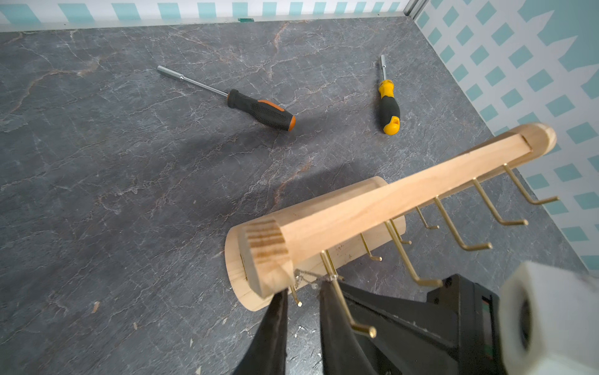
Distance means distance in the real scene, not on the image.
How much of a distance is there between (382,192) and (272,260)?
0.220 feet

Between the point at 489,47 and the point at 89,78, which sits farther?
the point at 489,47

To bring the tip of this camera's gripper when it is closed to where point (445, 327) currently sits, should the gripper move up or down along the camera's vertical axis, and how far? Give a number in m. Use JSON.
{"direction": "down", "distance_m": 0.030}

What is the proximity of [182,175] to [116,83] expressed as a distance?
146 mm

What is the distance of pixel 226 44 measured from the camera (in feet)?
1.14

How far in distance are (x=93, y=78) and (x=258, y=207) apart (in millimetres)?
258

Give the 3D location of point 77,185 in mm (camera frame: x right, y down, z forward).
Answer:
(-239, 3, 222)

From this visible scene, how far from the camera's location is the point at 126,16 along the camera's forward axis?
12.94 inches

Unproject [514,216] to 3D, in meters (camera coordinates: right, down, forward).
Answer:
(0.408, 0.062, 0.402)

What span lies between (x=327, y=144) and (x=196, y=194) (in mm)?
201

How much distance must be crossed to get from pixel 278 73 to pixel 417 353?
14.66 inches

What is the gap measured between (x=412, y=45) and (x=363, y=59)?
0.573 feet

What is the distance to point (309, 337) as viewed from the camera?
0.23m

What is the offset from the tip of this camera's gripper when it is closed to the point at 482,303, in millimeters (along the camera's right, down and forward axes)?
(116, 23, 39)

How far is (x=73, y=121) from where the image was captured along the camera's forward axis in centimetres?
24.1

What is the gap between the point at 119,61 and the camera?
0.926 ft

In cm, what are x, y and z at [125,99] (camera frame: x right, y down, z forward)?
(-22.6, -9.8, 26.7)

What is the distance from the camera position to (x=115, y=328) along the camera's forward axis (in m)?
0.19

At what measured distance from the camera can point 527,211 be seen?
1.371 ft

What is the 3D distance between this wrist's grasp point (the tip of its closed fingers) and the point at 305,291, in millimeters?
170

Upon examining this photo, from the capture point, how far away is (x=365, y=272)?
0.915 feet

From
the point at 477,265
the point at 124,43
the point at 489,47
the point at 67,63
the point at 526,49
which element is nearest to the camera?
the point at 67,63

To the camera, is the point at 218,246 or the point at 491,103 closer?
the point at 218,246

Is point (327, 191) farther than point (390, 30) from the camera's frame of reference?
No

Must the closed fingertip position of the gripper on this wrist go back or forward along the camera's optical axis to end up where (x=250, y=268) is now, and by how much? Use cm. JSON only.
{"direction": "back", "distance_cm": 2.2}

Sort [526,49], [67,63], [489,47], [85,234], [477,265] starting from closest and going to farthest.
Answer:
[85,234]
[67,63]
[477,265]
[526,49]
[489,47]

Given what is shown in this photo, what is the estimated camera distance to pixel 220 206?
25.7 centimetres
